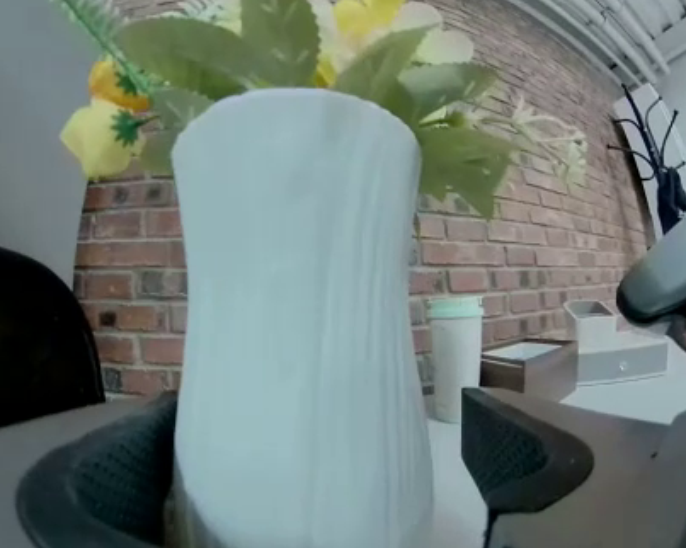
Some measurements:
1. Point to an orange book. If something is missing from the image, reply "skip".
skip
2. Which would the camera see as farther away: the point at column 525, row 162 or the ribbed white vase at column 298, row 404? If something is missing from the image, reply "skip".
Between the ribbed white vase at column 298, row 404 and the point at column 525, row 162, the one that lies farther from the camera is the point at column 525, row 162.
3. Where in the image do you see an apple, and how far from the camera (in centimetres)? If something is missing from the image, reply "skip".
skip
